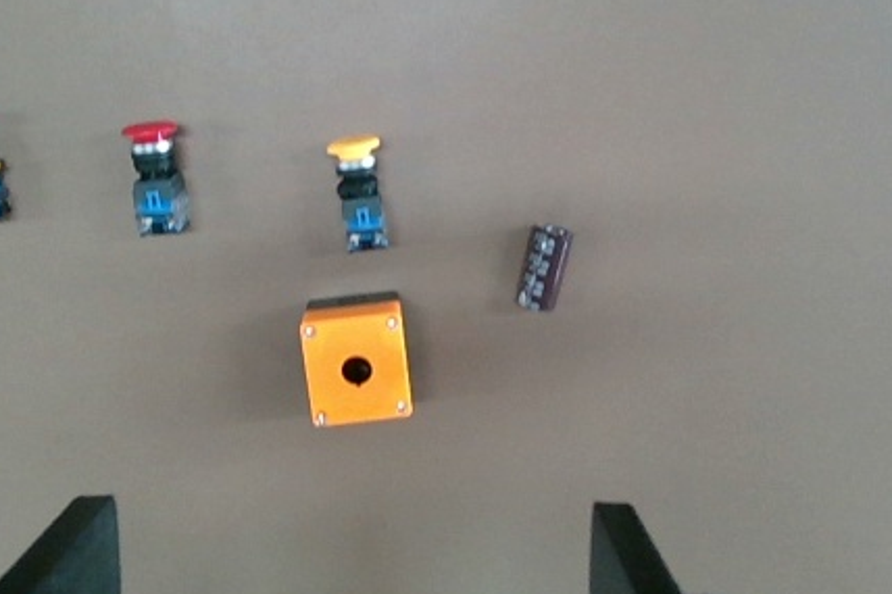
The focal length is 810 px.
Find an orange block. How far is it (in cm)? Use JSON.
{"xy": [353, 338], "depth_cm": 56.7}
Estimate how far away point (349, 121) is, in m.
0.599
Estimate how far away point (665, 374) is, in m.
0.650
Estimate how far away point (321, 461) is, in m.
0.651
